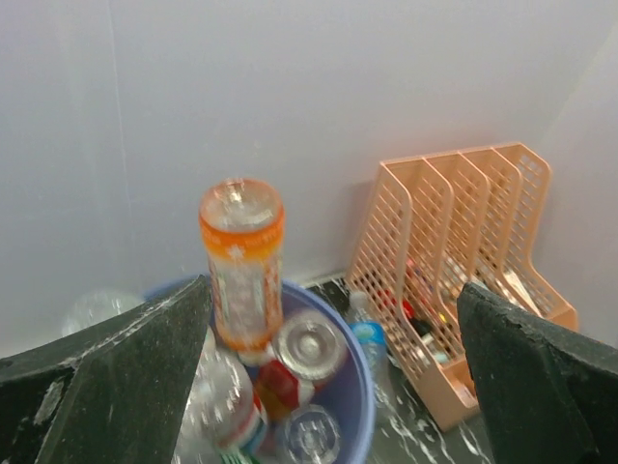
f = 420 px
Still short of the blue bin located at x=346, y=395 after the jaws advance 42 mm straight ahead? Yep
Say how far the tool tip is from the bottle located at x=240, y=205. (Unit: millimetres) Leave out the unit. 185
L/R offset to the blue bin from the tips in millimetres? 10 to the right
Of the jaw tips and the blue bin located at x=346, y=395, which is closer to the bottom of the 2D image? The blue bin located at x=346, y=395
